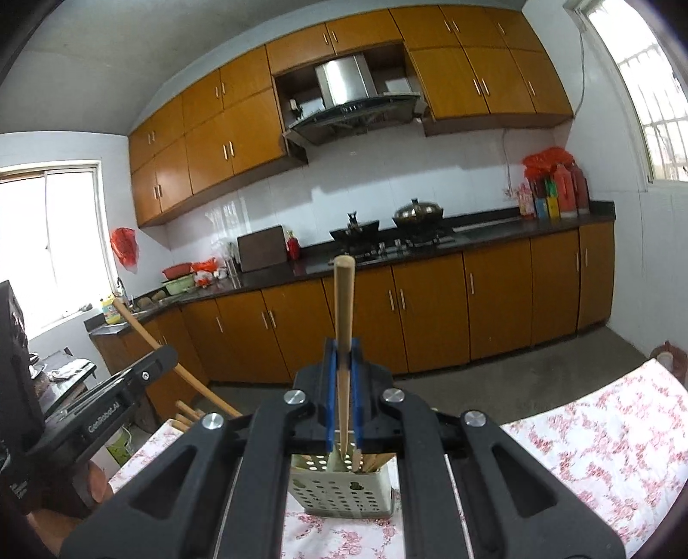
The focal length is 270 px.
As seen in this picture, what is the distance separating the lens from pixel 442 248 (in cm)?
125.3

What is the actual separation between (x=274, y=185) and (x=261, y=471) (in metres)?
2.076

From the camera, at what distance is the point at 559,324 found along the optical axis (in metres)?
1.204

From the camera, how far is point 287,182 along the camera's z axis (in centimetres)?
188.0

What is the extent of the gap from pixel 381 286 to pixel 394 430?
4.280 feet

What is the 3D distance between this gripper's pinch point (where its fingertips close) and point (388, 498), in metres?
0.266

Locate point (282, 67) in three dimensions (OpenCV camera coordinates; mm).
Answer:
(-403, -1413, 1297)

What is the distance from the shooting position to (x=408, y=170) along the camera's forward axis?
66.60 inches

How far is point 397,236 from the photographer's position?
5.354 feet

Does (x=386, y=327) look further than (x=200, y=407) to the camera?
No

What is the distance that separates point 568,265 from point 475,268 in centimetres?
63.3

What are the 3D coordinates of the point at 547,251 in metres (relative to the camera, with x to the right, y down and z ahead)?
(1.120, -0.161, 1.126)

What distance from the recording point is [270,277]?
1.628 metres

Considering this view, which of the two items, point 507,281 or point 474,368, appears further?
point 474,368

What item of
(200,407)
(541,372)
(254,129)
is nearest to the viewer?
(541,372)

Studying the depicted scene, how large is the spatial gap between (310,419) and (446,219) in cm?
186.1

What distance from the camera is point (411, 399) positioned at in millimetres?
76

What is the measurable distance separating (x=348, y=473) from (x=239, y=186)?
207.8cm

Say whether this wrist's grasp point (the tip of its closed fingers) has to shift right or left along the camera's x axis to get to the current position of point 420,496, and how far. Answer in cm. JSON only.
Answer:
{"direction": "right", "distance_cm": 1.6}

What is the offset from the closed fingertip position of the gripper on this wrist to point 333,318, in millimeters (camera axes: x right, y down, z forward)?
(-52, 173, 1331)

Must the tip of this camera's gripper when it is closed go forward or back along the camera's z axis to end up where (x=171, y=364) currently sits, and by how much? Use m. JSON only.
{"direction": "forward", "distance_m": 0.030}

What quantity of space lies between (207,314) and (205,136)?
1280 mm

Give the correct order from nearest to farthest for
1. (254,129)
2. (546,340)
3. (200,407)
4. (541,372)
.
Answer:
(541,372), (546,340), (254,129), (200,407)

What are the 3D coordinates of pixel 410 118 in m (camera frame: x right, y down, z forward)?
(0.464, -1.114, 1.532)

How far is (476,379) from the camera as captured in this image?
1.294 metres

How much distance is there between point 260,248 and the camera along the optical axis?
1.976 m
